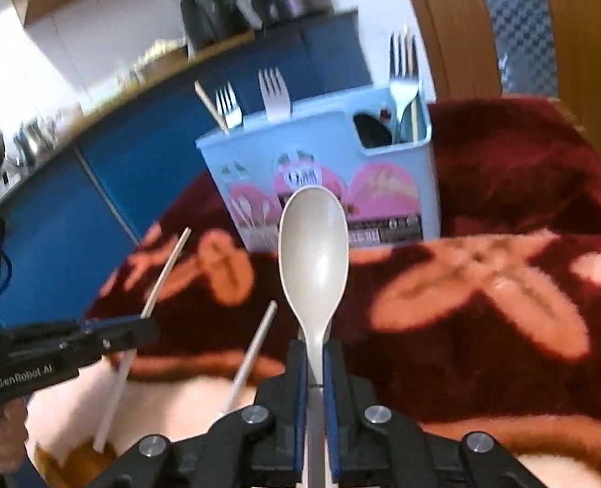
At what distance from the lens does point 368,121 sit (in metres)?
0.25

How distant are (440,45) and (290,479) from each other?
1.47 meters

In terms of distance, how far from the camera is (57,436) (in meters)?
0.21

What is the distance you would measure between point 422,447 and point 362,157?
0.626 ft

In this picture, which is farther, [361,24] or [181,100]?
[361,24]

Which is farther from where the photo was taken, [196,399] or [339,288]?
[196,399]

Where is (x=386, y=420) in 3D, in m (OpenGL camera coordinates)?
(0.021, -0.044, -0.073)

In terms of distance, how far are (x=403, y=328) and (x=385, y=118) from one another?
6.61 inches

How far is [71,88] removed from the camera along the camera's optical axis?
0.89 meters

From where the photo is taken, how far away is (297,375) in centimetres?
9.6

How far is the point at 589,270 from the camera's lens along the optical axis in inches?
6.09

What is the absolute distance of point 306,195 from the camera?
0.14 meters

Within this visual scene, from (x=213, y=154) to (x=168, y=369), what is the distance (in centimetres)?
17.9

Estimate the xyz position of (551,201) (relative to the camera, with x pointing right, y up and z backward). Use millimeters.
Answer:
(211, 41, -222)

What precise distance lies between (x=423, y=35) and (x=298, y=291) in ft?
4.63

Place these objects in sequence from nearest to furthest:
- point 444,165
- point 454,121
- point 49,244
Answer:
point 444,165 → point 454,121 → point 49,244

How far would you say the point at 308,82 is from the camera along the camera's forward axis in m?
1.09

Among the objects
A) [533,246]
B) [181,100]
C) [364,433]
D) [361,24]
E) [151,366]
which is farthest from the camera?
[361,24]

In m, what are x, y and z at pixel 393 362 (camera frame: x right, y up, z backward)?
(0.052, -0.065, -0.171)

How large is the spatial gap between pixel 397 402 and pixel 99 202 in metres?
0.72

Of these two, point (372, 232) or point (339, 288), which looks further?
point (372, 232)

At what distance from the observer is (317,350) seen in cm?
11.4

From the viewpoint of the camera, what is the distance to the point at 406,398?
0.15m
